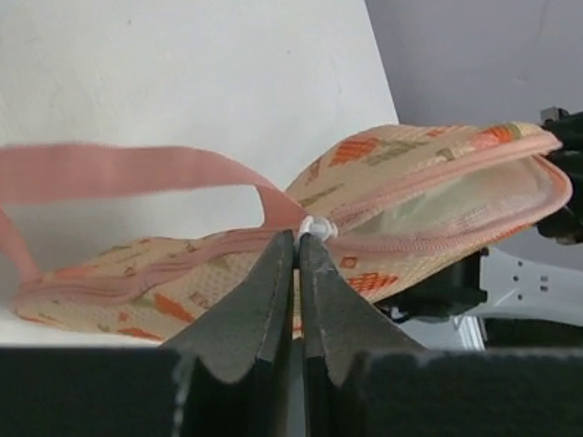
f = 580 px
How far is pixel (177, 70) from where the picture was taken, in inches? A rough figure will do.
roughly 18 inches
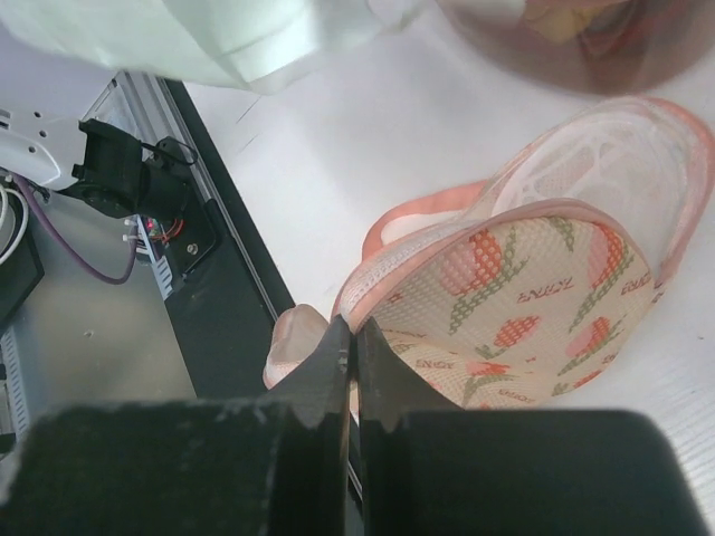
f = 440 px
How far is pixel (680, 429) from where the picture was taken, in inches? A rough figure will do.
roughly 11 inches
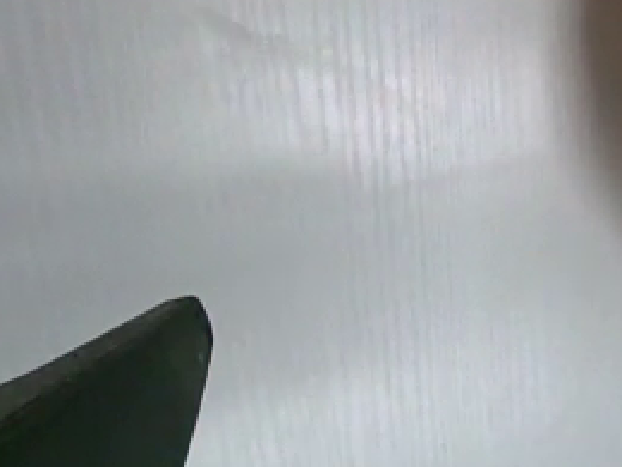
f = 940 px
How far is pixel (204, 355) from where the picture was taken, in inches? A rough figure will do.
roughly 6 inches
